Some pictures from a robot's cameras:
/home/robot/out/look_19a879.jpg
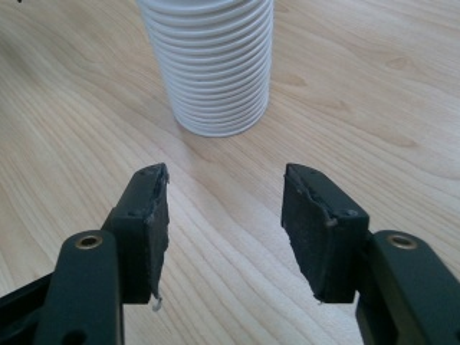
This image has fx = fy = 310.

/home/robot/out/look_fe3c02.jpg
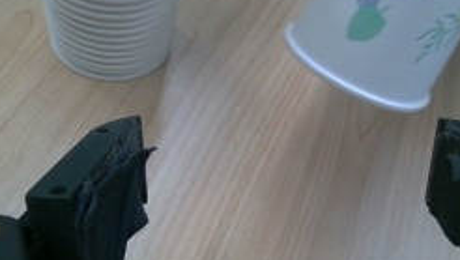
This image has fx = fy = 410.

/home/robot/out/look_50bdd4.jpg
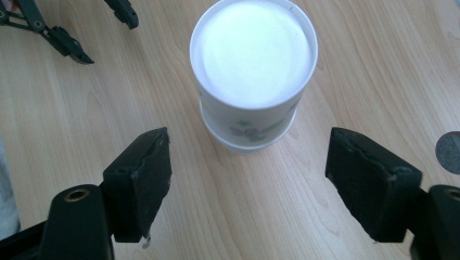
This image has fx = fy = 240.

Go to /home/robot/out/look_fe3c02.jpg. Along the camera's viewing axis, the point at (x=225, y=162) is 230 mm out.
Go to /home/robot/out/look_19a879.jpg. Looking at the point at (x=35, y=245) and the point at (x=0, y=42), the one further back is the point at (x=0, y=42).
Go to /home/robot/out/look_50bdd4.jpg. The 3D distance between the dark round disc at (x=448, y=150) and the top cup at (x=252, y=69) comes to 289 mm.
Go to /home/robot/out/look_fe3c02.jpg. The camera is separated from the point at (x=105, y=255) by 82 mm.
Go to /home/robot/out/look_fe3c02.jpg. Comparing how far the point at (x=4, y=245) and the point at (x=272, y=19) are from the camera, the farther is the point at (x=272, y=19).
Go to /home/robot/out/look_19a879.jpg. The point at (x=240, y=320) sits 160 mm from the camera.
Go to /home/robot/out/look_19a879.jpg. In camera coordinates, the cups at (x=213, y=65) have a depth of 167 mm.
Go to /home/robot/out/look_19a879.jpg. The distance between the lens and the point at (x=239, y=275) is 171 mm.
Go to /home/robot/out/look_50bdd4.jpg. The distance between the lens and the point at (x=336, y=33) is 293 mm.
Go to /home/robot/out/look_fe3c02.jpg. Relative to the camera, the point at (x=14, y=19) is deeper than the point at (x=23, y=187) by 52 mm.
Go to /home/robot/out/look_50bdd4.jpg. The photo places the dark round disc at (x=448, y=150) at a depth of 267 mm.
